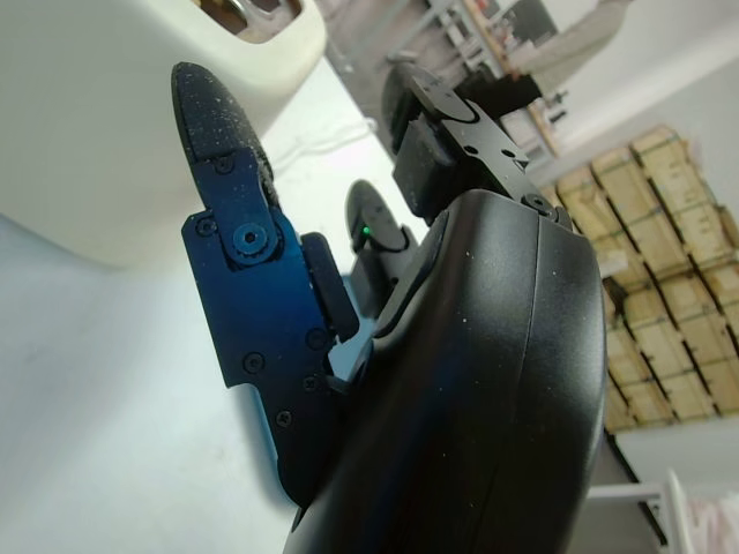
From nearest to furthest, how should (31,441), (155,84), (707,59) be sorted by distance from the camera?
(155,84)
(31,441)
(707,59)

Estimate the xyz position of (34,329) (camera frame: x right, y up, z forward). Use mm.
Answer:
(-170, -30, 178)

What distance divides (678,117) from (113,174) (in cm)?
314.9

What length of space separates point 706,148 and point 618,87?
0.677 metres

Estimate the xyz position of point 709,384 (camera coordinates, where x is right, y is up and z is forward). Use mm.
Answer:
(2483, -797, 2403)

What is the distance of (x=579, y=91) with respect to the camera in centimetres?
246.4

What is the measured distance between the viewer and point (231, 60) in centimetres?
11.4

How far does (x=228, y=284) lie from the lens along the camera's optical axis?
0.226ft

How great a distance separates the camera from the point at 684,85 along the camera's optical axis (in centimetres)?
216.0

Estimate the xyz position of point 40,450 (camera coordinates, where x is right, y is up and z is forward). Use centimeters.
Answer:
(-15.3, -8.5, 16.3)

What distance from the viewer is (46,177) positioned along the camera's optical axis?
0.506 feet

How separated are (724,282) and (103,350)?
3.218 metres

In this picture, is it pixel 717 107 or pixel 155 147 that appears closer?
pixel 155 147

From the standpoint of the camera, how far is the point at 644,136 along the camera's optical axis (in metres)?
2.248

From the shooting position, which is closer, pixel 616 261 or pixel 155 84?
pixel 155 84

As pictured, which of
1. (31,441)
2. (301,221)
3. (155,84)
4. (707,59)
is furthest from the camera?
(707,59)

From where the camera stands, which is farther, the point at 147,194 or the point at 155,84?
the point at 147,194

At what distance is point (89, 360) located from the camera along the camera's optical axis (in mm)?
191

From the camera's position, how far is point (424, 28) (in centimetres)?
218.3

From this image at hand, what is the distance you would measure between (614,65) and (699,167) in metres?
0.872

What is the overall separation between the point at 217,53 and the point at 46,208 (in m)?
0.129

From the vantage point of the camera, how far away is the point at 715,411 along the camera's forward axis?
8.000ft

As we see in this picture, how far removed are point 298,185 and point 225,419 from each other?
0.806 ft
